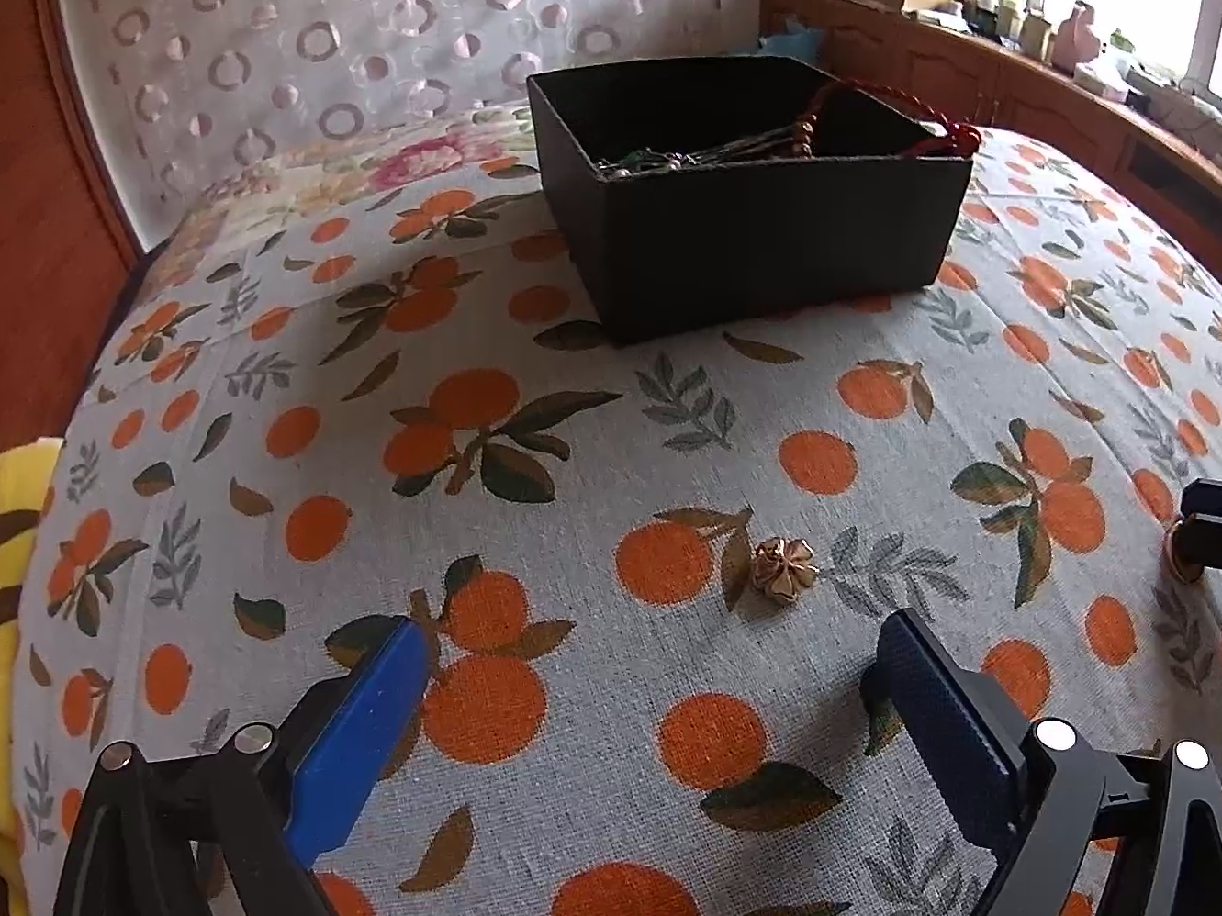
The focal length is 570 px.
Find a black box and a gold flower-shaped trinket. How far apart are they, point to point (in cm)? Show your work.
Black box: at (752, 202), depth ≈ 14.0 cm
Gold flower-shaped trinket: at (782, 567), depth ≈ 12.1 cm
Gap in the image plane ≈ 9.3 cm
Depth gap = 14.0 - 12.1 = 1.9 cm
Total distance = sqrt(gap in the image plane^2 + depth gap^2) = sqrt(9.3^2 + 1.9^2) = 9.5 cm
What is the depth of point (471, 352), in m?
0.172
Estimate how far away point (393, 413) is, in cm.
15.7
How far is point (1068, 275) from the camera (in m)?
0.208
